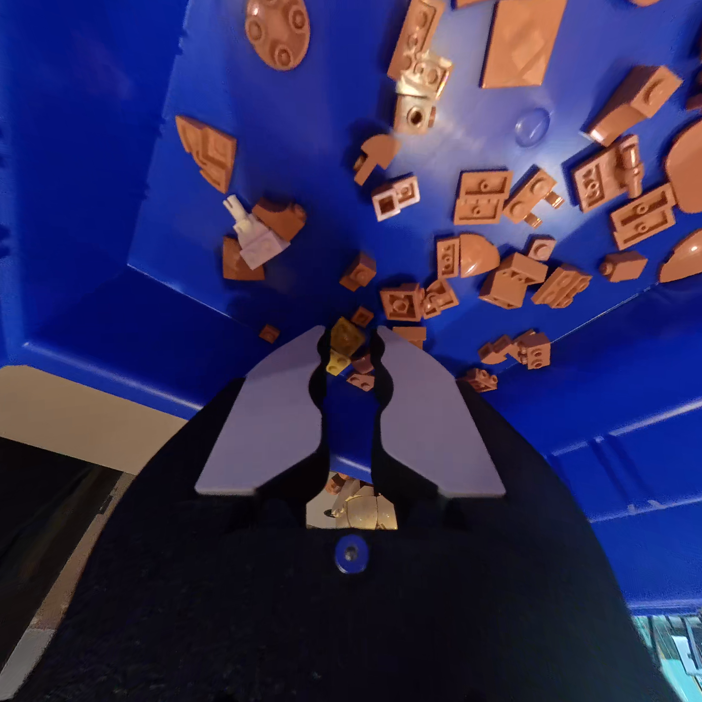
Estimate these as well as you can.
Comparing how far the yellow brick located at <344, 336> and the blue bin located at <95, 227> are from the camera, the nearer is the blue bin.
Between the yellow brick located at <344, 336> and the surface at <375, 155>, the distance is 7.8 centimeters.
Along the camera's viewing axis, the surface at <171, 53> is 7.9 centimeters out.
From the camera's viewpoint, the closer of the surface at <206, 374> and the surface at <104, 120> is the surface at <104, 120>.
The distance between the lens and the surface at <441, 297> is 12.8 centimeters.
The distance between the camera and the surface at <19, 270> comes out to 7.6 centimeters.
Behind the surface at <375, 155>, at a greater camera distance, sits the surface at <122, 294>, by 3.1 centimeters.
